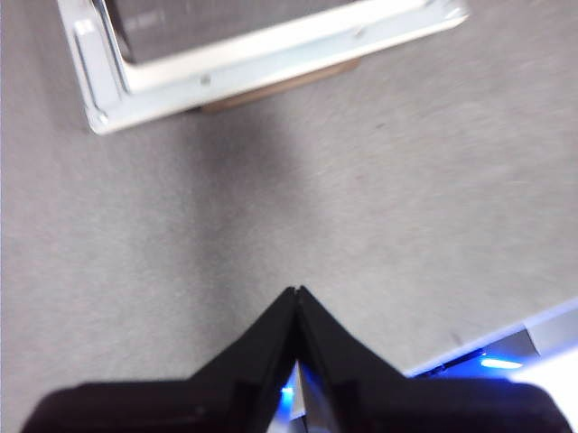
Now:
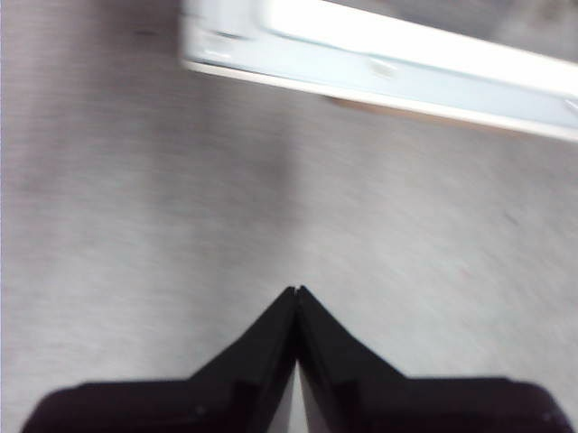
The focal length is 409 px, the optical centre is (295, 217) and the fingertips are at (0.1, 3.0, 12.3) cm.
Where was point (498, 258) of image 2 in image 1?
[382, 156]
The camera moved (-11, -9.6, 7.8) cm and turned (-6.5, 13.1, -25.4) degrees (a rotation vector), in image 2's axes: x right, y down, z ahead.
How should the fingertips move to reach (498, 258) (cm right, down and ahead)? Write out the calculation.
In image 1: (382, 156)
Lens distortion: small
Corrected for the turn = (382, 156) rotated by (6.5, -13.1, 25.4) degrees = (318, 134)
Shift in x = 318 - 498 = -180 px
Pixels from centre = 318 - 295 = 23 px
Depth = (focal length * move right - pixels from centre * move ahead) / shift = (409 * (-11) - 23 * 7.8) / (-180) = (-4499 - 179.4) / (-180) = -4678.4 / (-180) = 26.0 cm
Right of the camera = (x - centre x) * depth / focal length = (498 - 295) * 26.0 / 409 = 12.9 cm
Down from the camera = (y - centre y) * depth / focal length = (258 - 217) * 26.0 / 409 = 2.6 cm
Offset = (right, down, depth) - fingertips = (12.9, 2.6, 26.0) - (0.1, 3.0, 12.3) = (12.8, -0.4, 13.7) cm
Between the fingers? no
